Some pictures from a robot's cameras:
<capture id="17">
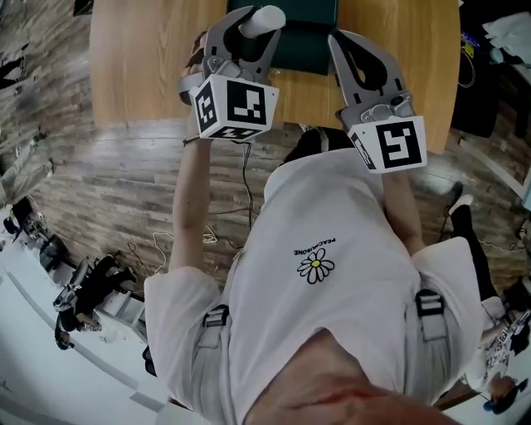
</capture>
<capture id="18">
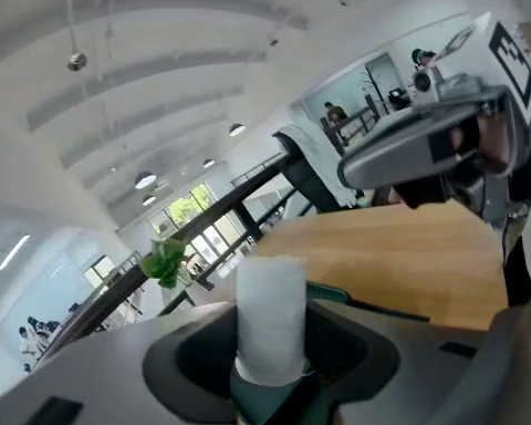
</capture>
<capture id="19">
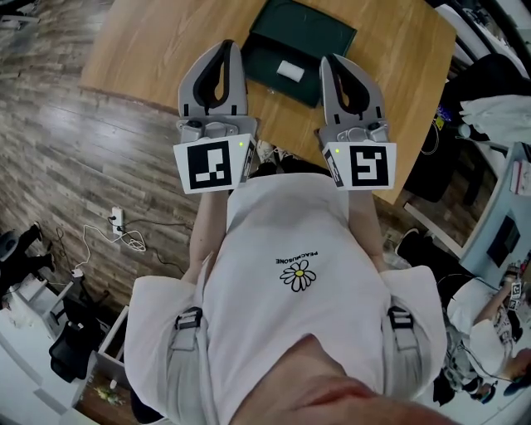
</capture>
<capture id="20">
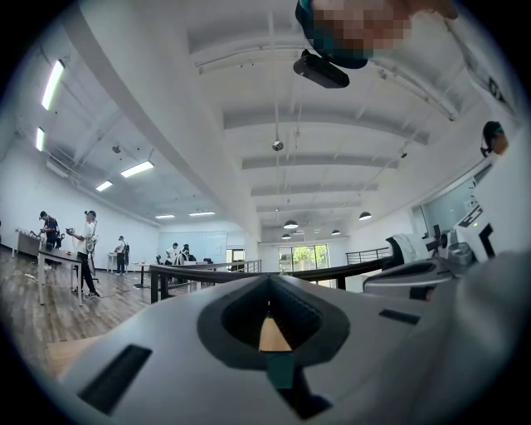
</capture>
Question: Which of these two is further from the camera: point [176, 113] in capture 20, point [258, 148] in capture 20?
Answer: point [258, 148] in capture 20

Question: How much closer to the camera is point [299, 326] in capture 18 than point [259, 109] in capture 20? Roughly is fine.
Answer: 188 centimetres

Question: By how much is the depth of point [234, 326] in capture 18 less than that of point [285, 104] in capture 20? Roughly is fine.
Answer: 178 centimetres

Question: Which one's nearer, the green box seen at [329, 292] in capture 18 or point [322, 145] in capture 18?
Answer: the green box seen at [329, 292] in capture 18

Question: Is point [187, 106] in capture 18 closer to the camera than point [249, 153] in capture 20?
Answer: nope

